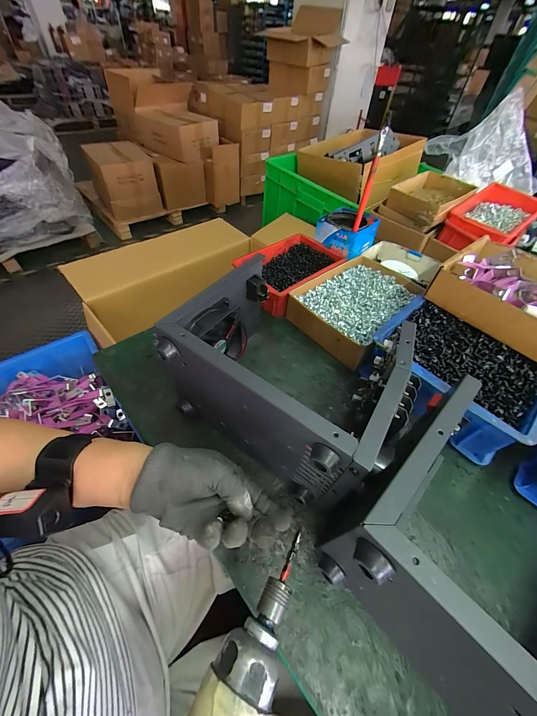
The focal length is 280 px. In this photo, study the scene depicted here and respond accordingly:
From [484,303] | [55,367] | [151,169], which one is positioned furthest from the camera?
[151,169]

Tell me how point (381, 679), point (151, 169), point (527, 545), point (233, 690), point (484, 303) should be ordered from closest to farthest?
1. point (233, 690)
2. point (381, 679)
3. point (527, 545)
4. point (484, 303)
5. point (151, 169)

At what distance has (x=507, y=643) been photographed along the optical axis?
0.473 feet

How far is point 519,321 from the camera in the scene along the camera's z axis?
37.1 centimetres

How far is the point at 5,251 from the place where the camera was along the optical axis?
178.4 cm

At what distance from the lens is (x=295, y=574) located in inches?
10.92

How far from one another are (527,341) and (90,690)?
0.595 metres

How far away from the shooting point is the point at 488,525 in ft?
1.057

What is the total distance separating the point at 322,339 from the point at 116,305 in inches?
22.27

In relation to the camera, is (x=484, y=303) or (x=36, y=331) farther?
(x=36, y=331)

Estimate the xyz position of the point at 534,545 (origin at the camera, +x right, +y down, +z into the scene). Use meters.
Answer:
(0.298, 0.210, 0.313)

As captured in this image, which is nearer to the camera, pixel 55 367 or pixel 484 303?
pixel 484 303

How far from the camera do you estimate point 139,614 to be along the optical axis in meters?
0.342

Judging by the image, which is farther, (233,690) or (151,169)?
(151,169)

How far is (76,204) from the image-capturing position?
6.517 ft

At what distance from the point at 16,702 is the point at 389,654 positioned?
0.287 meters

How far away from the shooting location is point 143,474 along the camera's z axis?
24.8 cm

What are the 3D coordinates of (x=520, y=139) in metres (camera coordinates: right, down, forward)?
(0.650, -0.565, 0.721)

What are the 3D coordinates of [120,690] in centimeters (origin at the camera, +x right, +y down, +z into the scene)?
(-13.7, 30.7, 25.9)

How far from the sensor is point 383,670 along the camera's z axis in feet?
0.799

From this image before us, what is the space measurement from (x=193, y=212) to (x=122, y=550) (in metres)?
2.558

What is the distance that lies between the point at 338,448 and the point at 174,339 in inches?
6.93

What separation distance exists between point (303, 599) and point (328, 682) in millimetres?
56
